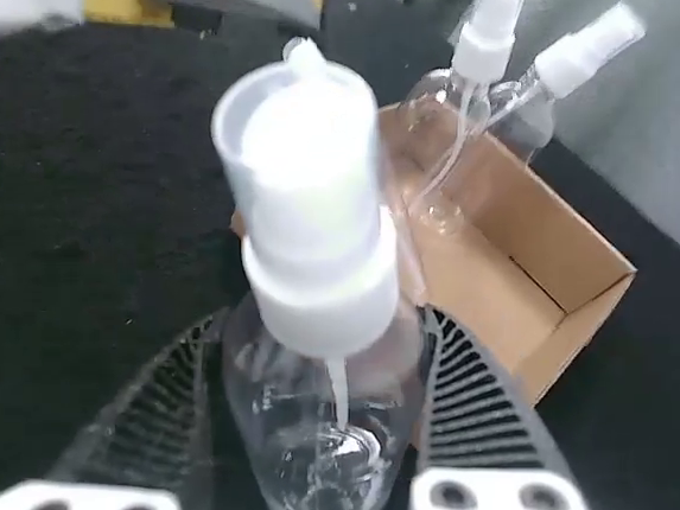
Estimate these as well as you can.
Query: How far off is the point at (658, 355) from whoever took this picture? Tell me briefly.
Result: Roughly 33.3 centimeters from the viewpoint.
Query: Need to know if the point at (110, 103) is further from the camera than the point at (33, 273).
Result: yes
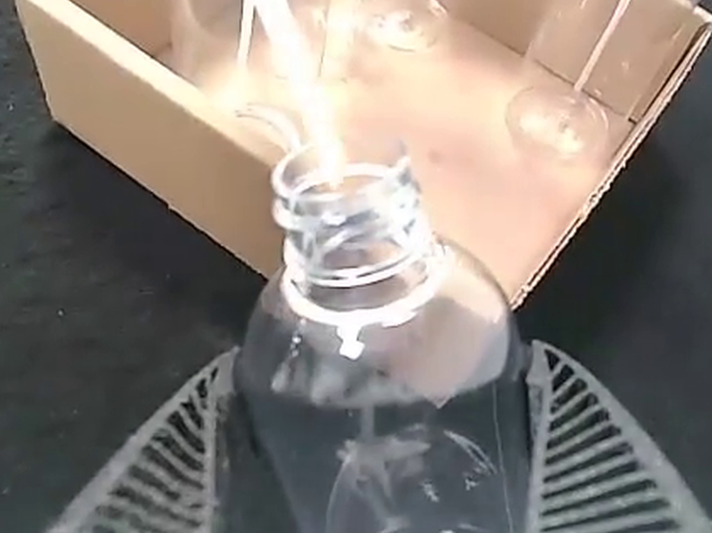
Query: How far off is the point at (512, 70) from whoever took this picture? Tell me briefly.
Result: Roughly 28.9 centimeters from the viewpoint.
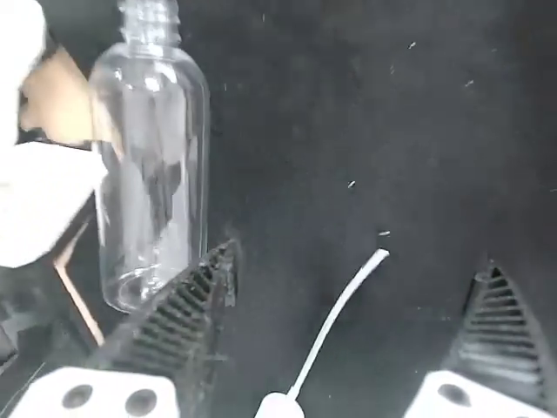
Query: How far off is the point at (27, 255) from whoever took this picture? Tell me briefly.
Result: Roughly 16.3 centimeters from the viewpoint.
